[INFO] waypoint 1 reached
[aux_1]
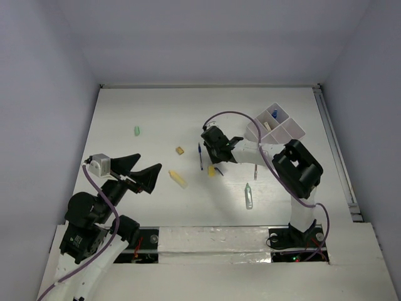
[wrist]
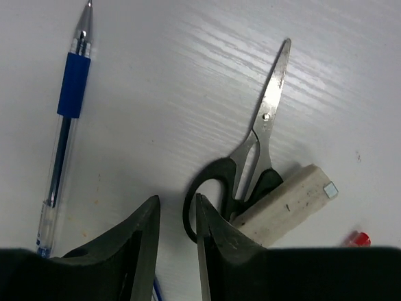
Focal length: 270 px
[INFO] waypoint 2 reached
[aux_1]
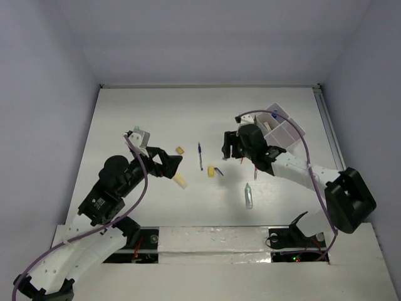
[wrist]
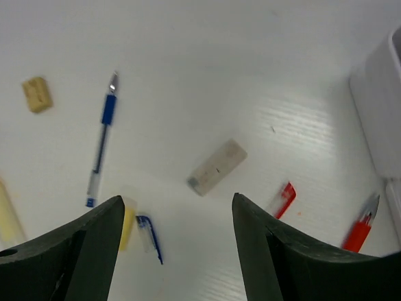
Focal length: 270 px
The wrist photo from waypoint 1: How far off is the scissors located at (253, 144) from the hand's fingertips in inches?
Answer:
2.0 inches
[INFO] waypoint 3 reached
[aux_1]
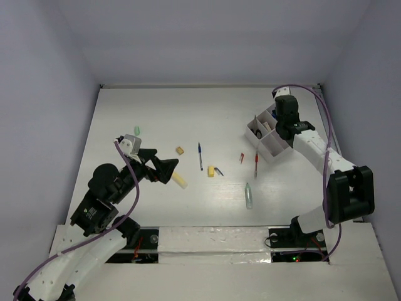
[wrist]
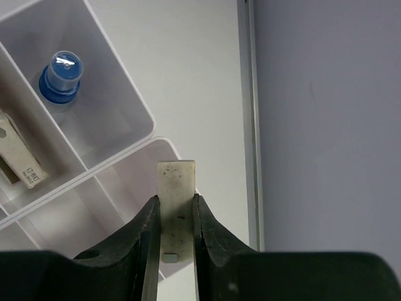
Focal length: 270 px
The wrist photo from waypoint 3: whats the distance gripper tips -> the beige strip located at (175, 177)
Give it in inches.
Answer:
0.7 inches
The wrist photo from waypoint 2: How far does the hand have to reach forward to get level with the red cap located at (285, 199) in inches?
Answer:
1.8 inches
